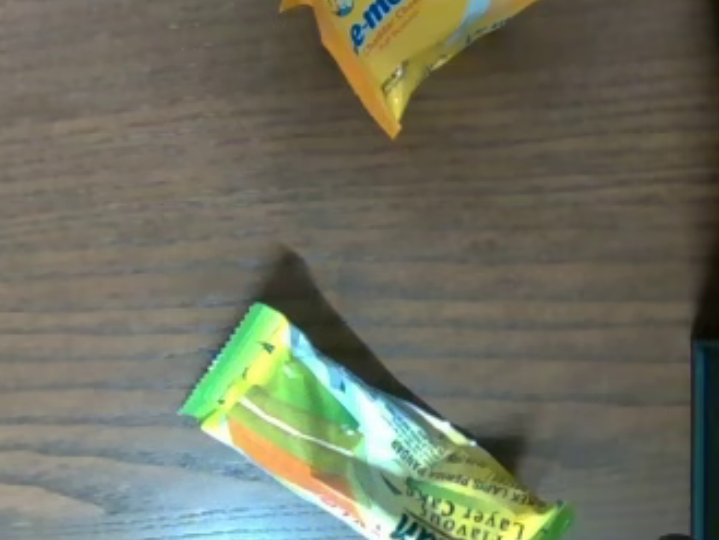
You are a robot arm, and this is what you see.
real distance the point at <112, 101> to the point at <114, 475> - 13.2 cm.
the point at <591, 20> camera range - 24.8 cm.
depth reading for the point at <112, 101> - 24.7 cm.
